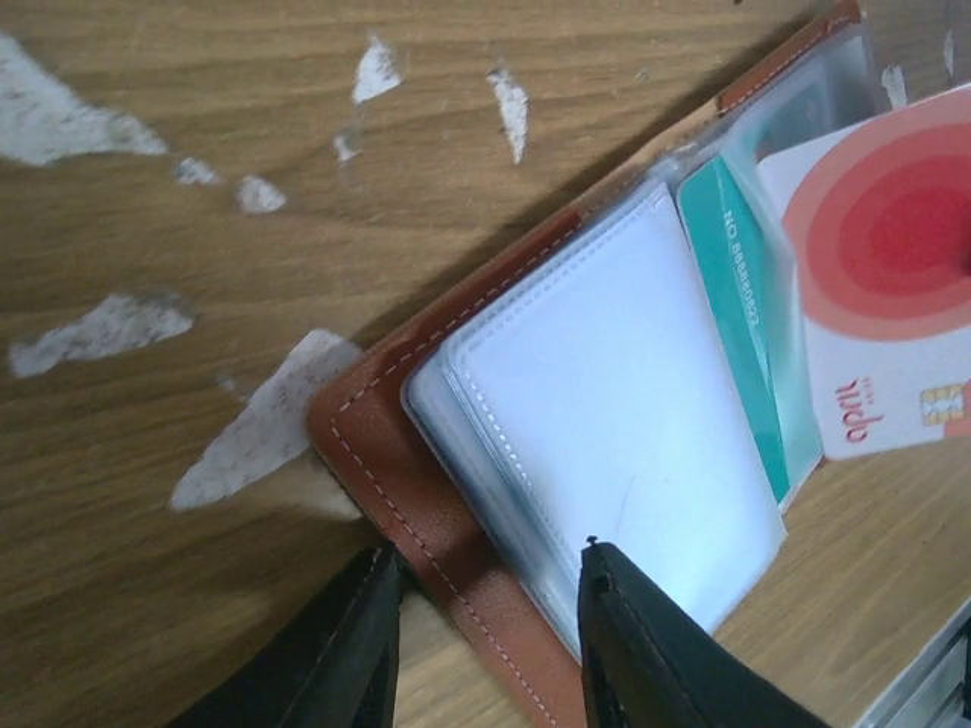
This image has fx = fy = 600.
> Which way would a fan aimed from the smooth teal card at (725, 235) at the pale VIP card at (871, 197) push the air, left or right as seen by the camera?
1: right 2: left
1
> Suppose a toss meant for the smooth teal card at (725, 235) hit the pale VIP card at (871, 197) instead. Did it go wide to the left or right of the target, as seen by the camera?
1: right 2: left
1
